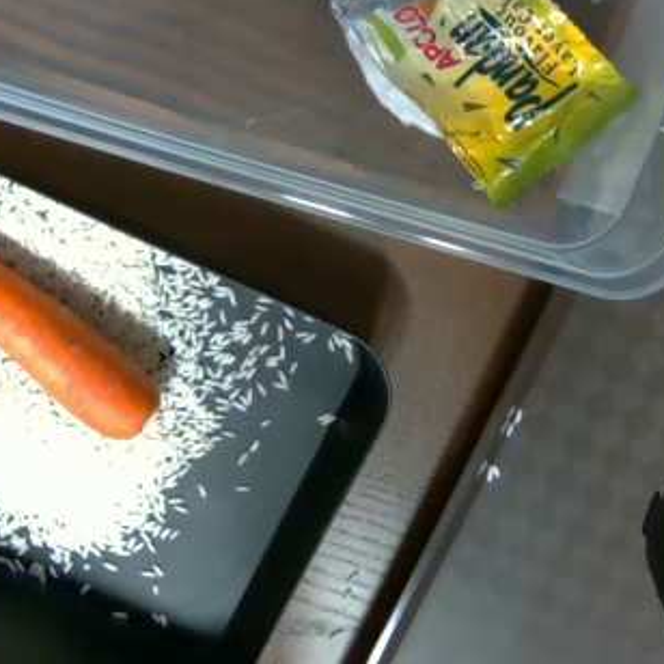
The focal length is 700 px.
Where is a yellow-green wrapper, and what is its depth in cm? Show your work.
Pixel: (490, 57)
Endpoints: (431, 117), (559, 12)
Apparent size = sqrt((559 - 431)**2 + (117 - 12)**2) = 166 px
Physical size ~ 5.2 cm
Depth = focal length * physical size / apparent size = 700 * 5.2 / 166 = 21.9 cm
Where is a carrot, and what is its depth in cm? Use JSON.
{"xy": [83, 369], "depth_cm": 26.1}
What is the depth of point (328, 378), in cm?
28.7
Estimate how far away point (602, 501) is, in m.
0.29
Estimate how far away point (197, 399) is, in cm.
29.0
